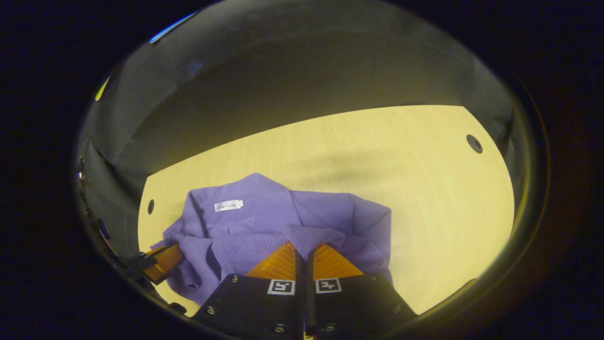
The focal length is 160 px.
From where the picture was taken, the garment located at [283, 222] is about 18.1 cm away.
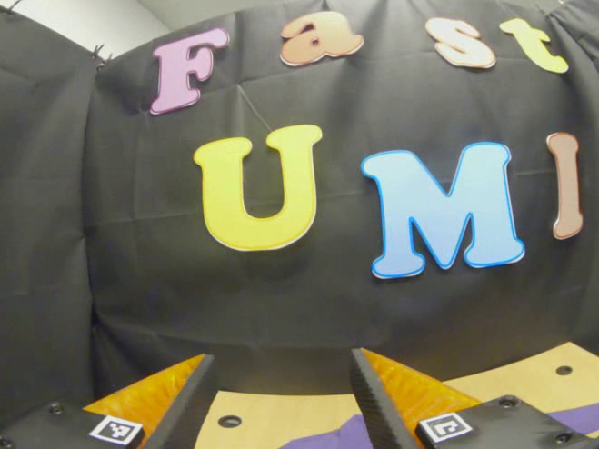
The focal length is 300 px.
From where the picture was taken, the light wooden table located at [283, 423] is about 53.2 cm away.
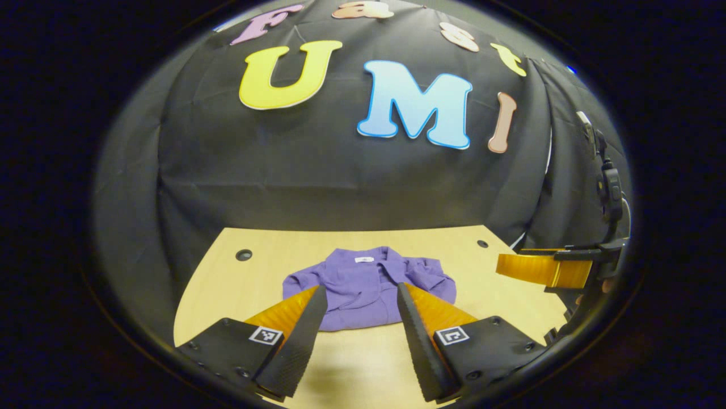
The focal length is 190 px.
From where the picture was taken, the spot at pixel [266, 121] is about 41.5 cm away.
